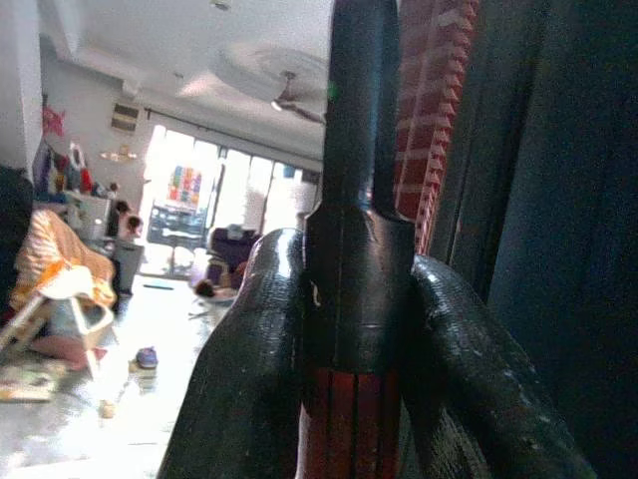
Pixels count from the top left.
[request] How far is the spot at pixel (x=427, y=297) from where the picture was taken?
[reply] 7.2 centimetres
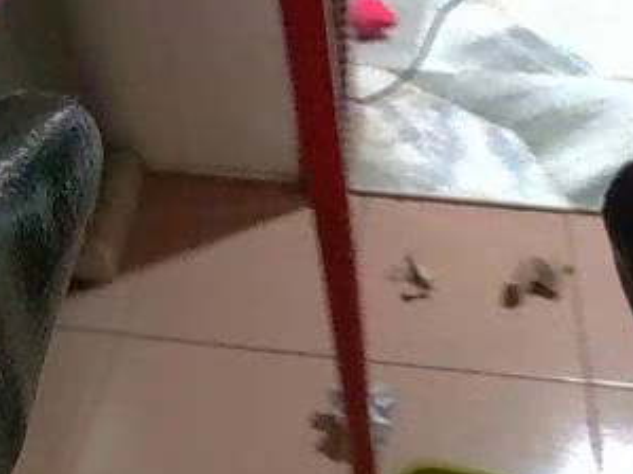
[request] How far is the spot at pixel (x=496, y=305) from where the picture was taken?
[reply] 115.5 centimetres
